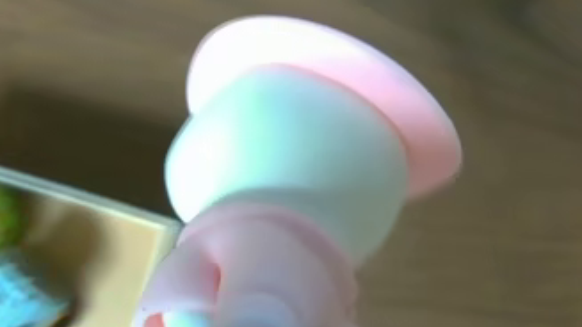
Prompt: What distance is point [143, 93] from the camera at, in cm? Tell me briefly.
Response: About 39.2 centimetres.

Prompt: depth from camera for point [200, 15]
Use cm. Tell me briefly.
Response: Somewhere near 40.1 centimetres.

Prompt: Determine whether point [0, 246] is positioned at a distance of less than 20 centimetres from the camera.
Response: no

